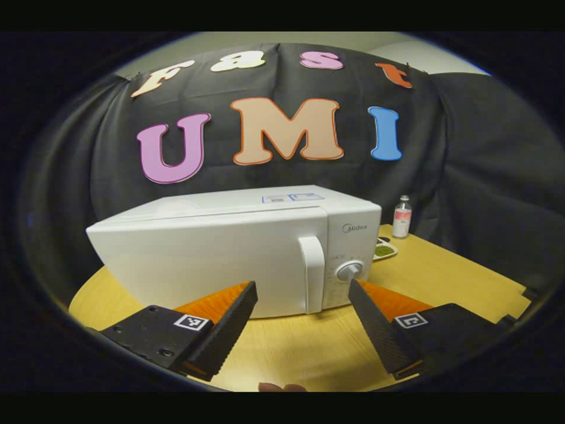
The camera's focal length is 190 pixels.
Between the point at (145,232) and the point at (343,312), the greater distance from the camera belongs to the point at (343,312).
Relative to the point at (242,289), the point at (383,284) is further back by 232 mm.
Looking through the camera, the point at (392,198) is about 631 mm away.
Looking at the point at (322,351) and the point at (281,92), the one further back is the point at (281,92).
